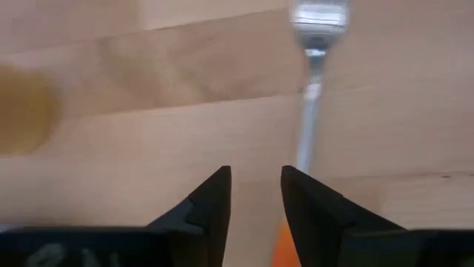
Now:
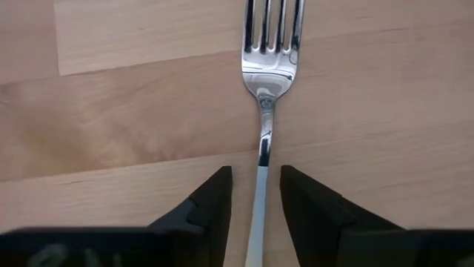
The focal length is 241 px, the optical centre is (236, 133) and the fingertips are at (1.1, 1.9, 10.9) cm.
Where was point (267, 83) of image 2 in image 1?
[317, 34]
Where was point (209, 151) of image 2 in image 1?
[259, 94]
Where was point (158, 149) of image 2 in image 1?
[217, 91]
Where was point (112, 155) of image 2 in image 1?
[180, 94]
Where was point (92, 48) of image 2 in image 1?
[170, 8]
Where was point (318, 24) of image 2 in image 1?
out of view
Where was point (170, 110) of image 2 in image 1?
[229, 59]
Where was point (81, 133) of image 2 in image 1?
[156, 76]
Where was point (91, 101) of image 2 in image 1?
[167, 50]
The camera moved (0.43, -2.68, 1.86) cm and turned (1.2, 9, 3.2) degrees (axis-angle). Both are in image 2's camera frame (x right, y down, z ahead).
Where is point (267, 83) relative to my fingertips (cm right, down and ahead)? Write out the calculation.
Same point in image 1: (317, 34)
Lens distortion: small
With the camera's turn undone = (317, 34) rotated by (-1.2, -9, -3.2) degrees = (271, 40)
Parallax in y = 40 − 83 = -43 px
Pixels from centre = 40 − 133 = -93 px
Depth = (focal length × move down − pixels from centre × move ahead) / parallax = (241 × (-2.68) − (-93) × 1.86) / (-43) = (-645.88 − (-172.98)) / (-43) = -472.9 / (-43) = 11.0 cm
Right of the camera = (x − centre x) × depth / focal length = (267 − 236) × 11.0 / 241 = 1.4 cm
Down from the camera = (y − centre y) × depth / focal length = (83 − 133) × 11.0 / 241 = -2.3 cm
Offset = (right, down, depth) − fingertips = (1.4, -2.3, 11.0) − (1.1, 1.9, 10.9) = (0.3, -4.2, 0.1) cm
Is that point where the fingertips would close? no
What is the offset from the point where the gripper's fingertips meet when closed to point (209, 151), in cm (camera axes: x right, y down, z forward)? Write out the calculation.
Same point in image 1: (259, 94)
Lens distortion: small
With the camera's turn undone = (259, 94) rotated by (-1.2, -9, -3.2) degrees = (219, 99)
Parallax in y = 99 − 151 = -52 px
Pixels from centre = 99 − 133 = -34 px
Depth = (focal length × move down − pixels from centre × move ahead) / parallax = (241 × (-2.68) − (-34) × 1.86) / (-52) = (-645.88 − (-63.24)) / (-52) = -582.64 / (-52) = 11.2 cm
Right of the camera = (x − centre x) × depth / focal length = (209 − 236) × 11.2 / 241 = -1.3 cm
Down from the camera = (y − centre y) × depth / focal length = (151 − 133) × 11.2 / 241 = 0.8 cm
Offset = (right, down, depth) − fingertips = (-1.3, 0.8, 11.2) − (1.1, 1.9, 10.9) = (-2.4, -1.1, 0.3) cm
Is that point where the fingertips would close? maybe
